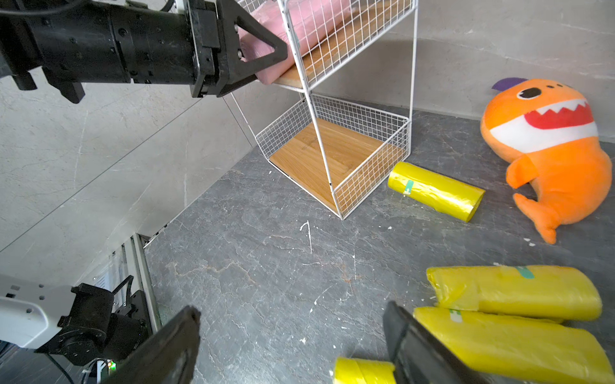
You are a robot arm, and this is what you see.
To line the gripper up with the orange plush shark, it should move 32.8 cm to the right and 2.8 cm up.
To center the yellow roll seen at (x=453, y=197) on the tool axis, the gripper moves 23.1 cm to the right and 6.1 cm down.
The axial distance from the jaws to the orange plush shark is 23.8 cm.
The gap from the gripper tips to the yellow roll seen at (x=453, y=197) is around 32.5 cm.
